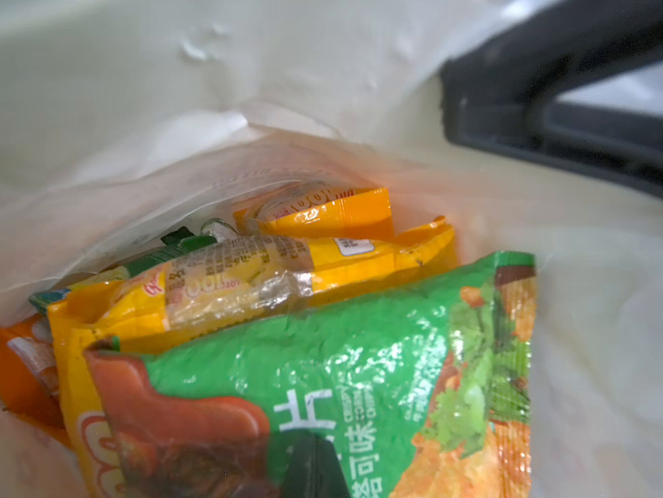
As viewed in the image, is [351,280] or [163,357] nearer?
[163,357]

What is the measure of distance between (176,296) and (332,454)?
0.07m

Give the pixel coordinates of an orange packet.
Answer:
(17,374)

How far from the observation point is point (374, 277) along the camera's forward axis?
0.391ft

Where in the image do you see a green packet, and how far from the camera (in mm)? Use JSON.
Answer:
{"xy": [338, 354], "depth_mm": 99}

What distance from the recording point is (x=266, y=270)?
0.365 ft

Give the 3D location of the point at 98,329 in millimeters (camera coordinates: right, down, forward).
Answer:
(-76, 24, 99)

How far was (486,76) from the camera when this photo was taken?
65mm

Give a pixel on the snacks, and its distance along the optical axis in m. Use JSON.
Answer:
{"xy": [242, 288], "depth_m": 0.108}

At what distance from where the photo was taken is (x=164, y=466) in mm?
95

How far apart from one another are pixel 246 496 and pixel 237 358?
0.04 meters

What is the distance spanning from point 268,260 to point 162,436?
0.06 meters

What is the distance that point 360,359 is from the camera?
99 mm

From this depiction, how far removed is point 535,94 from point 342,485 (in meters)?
0.08

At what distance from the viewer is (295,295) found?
0.364 ft

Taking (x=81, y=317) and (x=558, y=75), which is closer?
(x=558, y=75)

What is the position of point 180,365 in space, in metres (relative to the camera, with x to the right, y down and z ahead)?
(-0.046, 0.033, 0.093)

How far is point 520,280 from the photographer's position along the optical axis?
11.8cm

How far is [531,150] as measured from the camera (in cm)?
7.0

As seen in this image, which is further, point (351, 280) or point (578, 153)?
point (351, 280)
